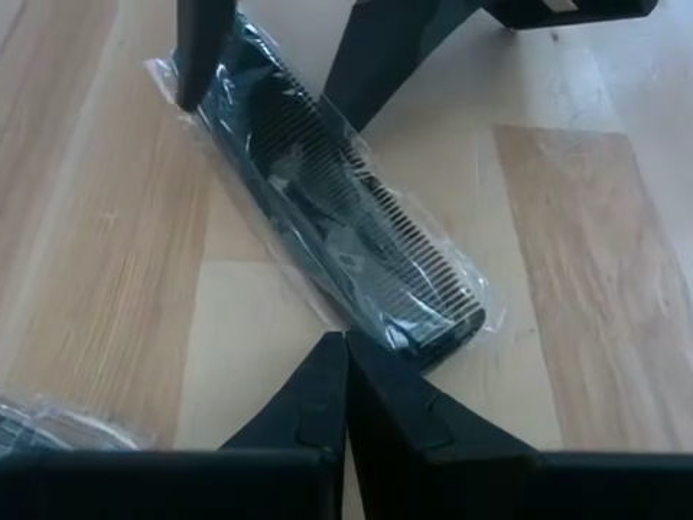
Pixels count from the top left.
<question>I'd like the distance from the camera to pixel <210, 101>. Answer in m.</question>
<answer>0.127</answer>
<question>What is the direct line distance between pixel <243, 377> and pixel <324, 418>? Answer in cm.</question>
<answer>4.0</answer>
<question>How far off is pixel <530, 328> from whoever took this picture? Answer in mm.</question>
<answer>112</answer>
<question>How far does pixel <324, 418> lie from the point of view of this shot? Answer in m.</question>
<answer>0.063</answer>
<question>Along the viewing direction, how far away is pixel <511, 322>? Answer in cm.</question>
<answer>11.2</answer>
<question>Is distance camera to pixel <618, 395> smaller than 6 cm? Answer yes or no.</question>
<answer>No</answer>
